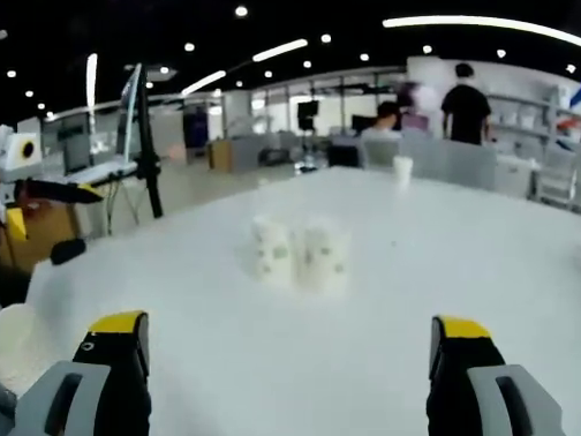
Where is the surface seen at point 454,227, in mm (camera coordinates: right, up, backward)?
(353, -24, -440)

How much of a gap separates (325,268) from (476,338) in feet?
0.690

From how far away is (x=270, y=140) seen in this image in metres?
5.583

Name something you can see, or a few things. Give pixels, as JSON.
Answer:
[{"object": "cup", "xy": [10, 343]}]

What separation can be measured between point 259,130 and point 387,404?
5.914 metres

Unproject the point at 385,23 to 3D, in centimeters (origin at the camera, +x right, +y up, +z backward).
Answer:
(135.2, 270.5, -241.4)

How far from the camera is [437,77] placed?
11.496 feet

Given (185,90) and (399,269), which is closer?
(399,269)

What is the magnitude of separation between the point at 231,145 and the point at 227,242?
497.7cm

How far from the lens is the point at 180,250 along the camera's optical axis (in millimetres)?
412

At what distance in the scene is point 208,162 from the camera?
568.7 centimetres

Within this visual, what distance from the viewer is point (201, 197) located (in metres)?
3.655

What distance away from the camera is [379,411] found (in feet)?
0.455

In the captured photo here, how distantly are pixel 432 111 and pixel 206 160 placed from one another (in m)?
5.147

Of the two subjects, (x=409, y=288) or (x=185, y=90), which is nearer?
(x=409, y=288)

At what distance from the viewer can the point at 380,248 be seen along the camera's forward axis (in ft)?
1.282

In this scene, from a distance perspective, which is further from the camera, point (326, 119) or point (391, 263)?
point (326, 119)

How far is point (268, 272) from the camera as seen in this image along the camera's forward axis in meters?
0.312
